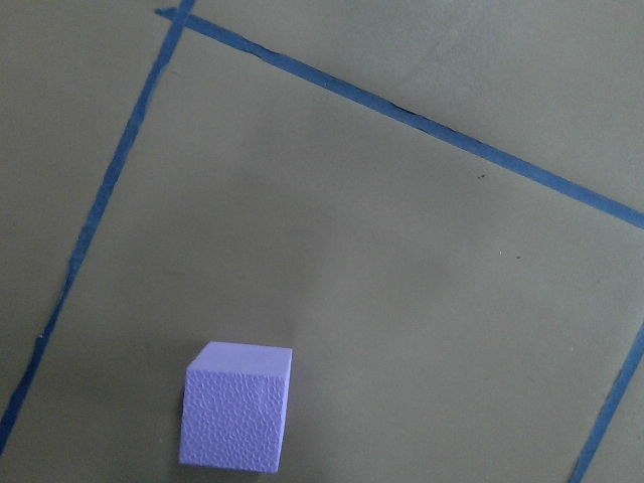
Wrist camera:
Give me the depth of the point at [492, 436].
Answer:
It's roughly 342 mm from the lens.
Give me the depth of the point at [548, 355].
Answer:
It's roughly 340 mm from the lens.
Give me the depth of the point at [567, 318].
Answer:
It's roughly 338 mm from the lens.
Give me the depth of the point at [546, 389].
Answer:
It's roughly 341 mm from the lens.
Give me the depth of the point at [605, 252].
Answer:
It's roughly 336 mm from the lens.
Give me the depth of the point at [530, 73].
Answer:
It's roughly 330 mm from the lens.
